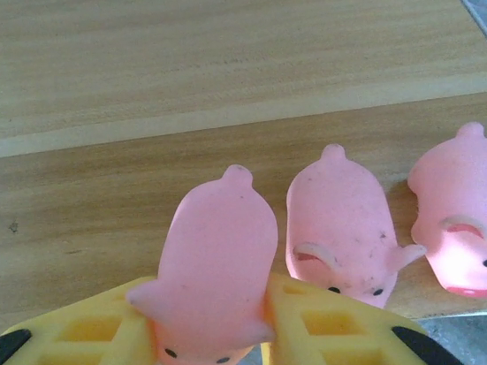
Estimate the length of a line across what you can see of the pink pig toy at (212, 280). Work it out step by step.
True size: about 3.3 cm
Edges: (175, 215), (251, 348)
Apparent size = sqrt((251 - 175)^2 + (348 - 215)^2) = 153 px
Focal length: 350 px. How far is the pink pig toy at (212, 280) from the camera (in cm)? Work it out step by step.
Depth = focal length * true size / apparent size = 350 * 3.3 / 153 = 7.5 cm
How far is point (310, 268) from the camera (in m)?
0.093
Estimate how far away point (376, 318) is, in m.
0.065
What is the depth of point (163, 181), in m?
0.131
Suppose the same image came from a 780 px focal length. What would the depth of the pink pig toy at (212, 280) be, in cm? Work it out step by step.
Depth = focal length * true size / apparent size = 780 * 3.3 / 153 = 16.8 cm
